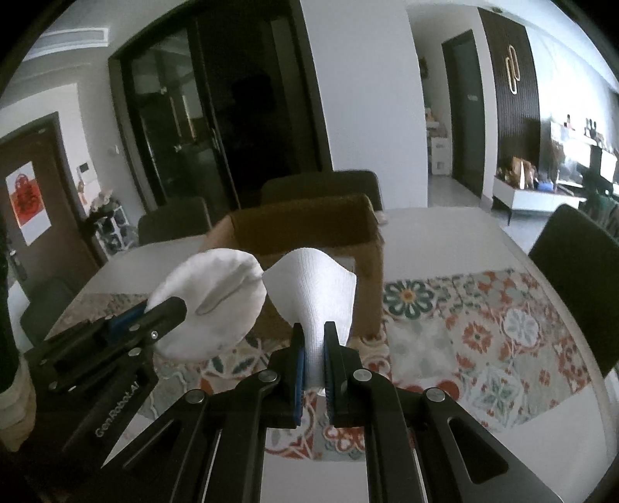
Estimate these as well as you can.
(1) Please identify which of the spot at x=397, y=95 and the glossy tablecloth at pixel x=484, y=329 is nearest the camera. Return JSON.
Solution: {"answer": "glossy tablecloth at pixel x=484, y=329"}
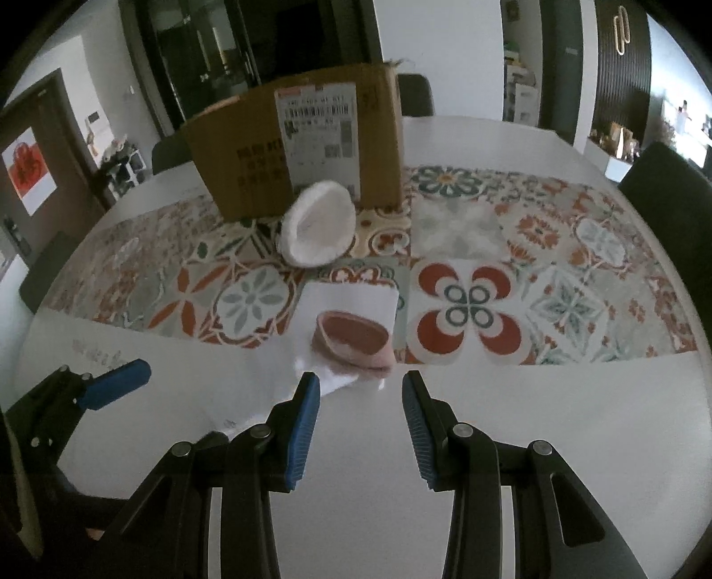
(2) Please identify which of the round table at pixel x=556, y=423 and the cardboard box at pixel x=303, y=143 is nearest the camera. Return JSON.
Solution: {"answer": "round table"}
